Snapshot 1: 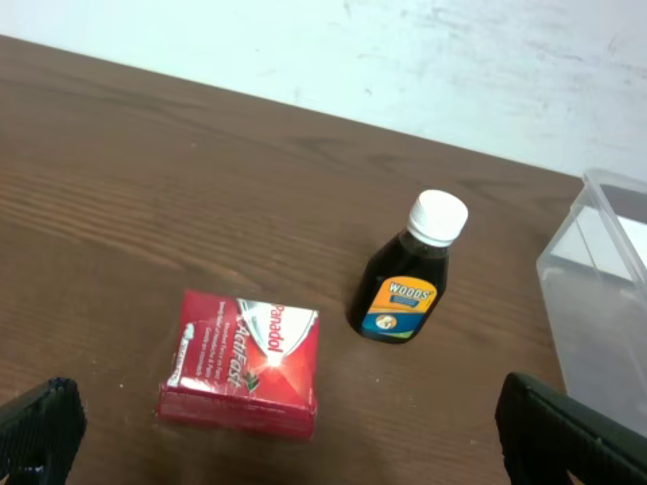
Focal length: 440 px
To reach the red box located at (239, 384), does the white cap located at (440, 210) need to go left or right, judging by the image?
left
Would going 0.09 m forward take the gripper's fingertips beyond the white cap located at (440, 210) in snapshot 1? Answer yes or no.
no
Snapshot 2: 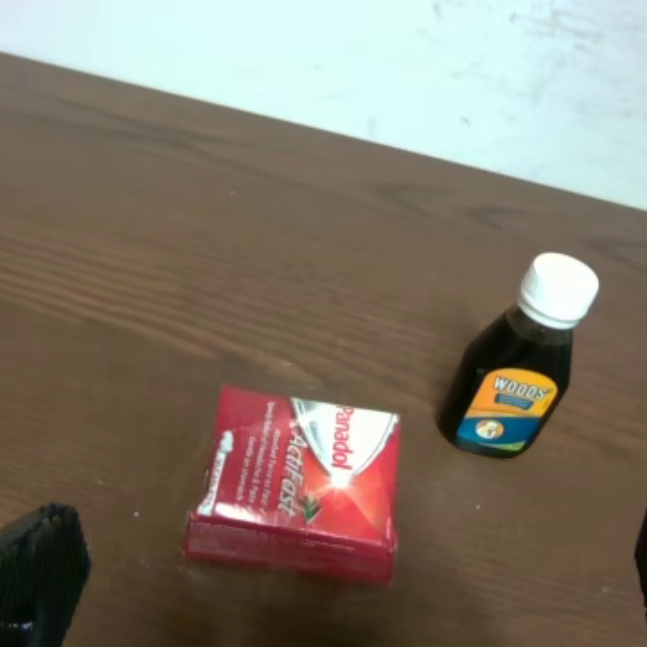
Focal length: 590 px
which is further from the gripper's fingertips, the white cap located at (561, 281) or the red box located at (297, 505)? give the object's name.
white cap
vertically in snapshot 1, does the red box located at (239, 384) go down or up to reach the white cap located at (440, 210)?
up
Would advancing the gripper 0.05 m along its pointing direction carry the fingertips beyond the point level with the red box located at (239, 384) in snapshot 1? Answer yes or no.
no
